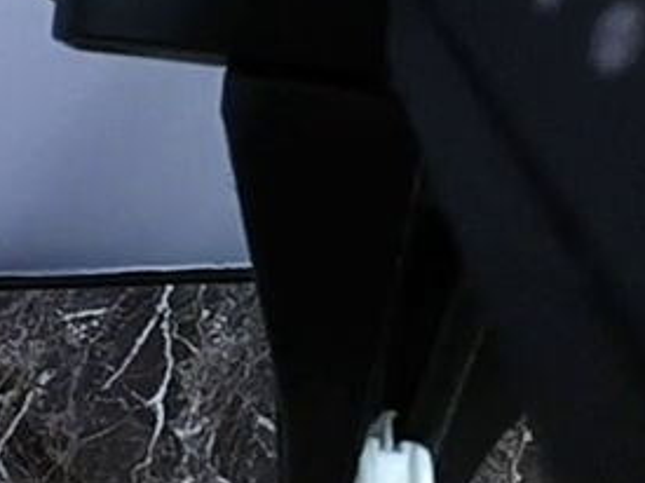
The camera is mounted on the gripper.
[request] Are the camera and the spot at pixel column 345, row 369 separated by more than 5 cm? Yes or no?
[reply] Yes
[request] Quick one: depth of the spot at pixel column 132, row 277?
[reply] 67.0 cm from the camera.
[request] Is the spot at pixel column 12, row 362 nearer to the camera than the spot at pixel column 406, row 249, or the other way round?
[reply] The spot at pixel column 406, row 249 is closer.
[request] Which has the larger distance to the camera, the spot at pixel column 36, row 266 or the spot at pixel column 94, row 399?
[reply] The more distant is the spot at pixel column 36, row 266.
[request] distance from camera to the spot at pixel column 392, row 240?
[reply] The camera is 8.8 cm from the spot at pixel column 392, row 240.
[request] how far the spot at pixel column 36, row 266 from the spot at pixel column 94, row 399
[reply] 25.0 cm
